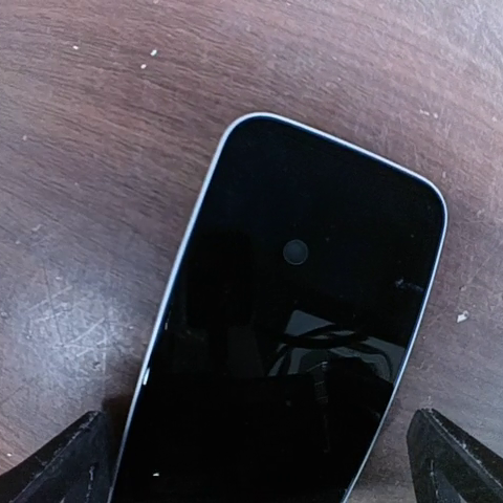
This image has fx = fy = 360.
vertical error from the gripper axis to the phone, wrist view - Up by 39 mm.
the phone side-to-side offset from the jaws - Right by 9 mm.
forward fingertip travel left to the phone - 20 mm.
